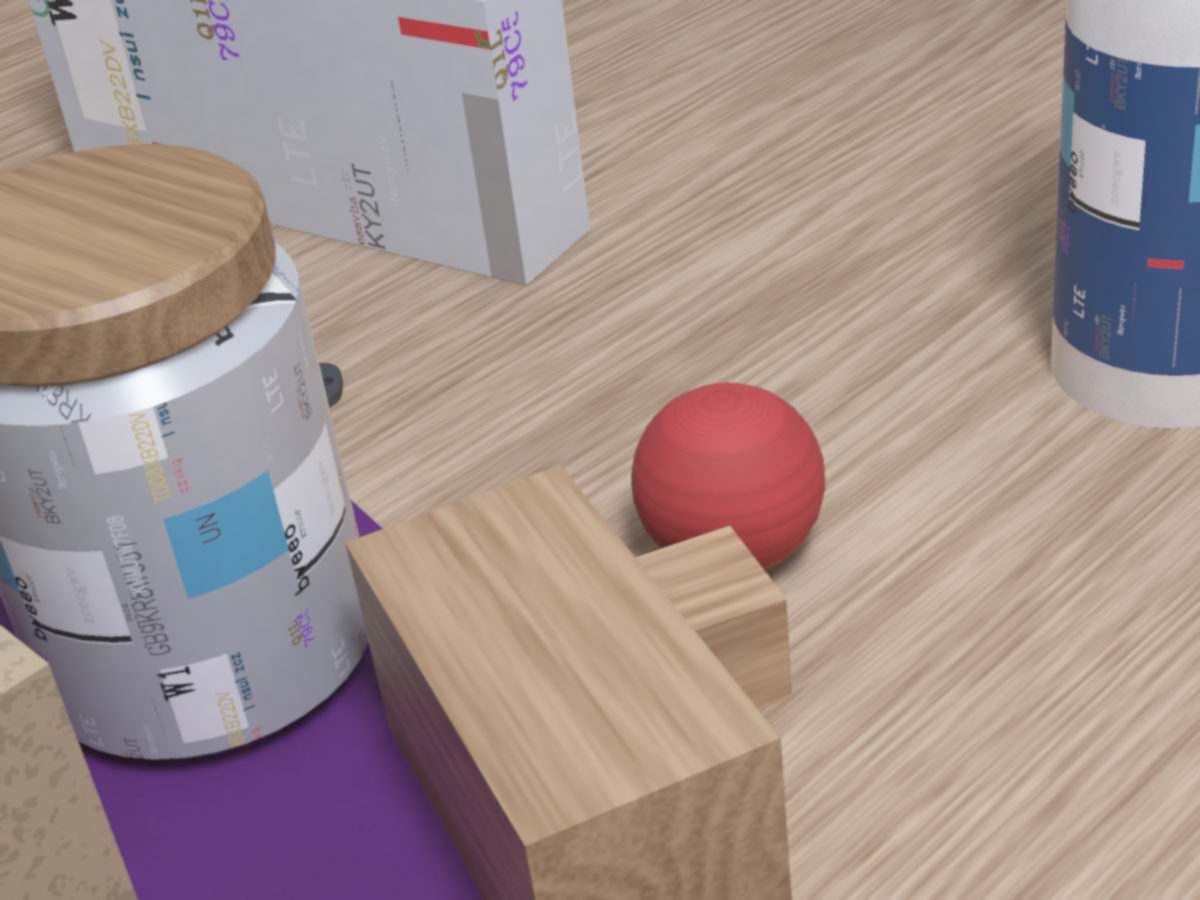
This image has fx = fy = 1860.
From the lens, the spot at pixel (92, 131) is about 0.60 metres away.
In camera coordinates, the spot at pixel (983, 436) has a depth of 0.45 metres.
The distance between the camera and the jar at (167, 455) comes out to 0.34 metres.
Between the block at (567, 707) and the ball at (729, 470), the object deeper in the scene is the ball.
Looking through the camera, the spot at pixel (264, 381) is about 0.35 metres away.
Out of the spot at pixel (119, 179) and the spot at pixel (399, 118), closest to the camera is the spot at pixel (119, 179).
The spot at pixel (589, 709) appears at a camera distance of 0.32 metres.
